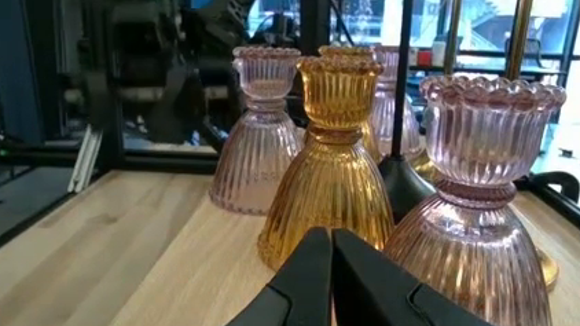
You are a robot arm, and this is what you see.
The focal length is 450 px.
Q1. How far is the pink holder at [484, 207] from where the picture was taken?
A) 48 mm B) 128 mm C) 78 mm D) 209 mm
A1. B

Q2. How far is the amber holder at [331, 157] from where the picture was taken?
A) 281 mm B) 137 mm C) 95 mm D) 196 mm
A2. D

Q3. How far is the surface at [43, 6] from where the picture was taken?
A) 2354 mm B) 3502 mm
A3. B

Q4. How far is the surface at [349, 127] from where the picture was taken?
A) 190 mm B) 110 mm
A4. A

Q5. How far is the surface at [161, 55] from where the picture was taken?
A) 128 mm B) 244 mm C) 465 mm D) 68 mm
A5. C

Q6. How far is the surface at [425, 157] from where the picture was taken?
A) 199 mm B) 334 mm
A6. B

